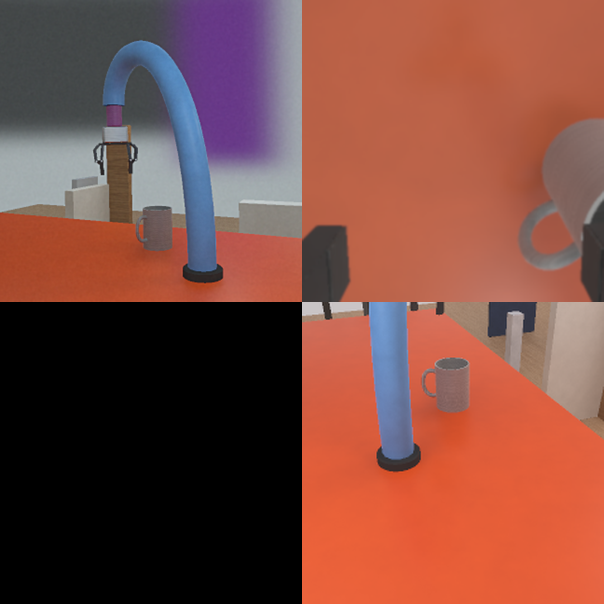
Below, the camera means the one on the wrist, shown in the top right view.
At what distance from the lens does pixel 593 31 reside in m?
0.31

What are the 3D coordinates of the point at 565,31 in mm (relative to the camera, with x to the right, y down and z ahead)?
(85, -91, 308)

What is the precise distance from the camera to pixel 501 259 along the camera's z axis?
369mm

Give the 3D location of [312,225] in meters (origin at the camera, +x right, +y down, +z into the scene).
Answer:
(-0.120, 0.064, 0.360)

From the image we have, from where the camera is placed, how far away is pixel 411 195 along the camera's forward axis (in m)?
0.35

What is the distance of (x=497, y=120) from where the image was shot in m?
0.33

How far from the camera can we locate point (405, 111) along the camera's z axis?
12.92 inches

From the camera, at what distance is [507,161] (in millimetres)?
340

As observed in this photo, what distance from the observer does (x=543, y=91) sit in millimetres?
322

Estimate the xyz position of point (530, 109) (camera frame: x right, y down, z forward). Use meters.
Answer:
(0.062, -0.034, 0.327)

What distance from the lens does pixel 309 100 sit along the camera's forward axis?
0.33 meters

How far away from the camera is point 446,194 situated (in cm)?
35.0
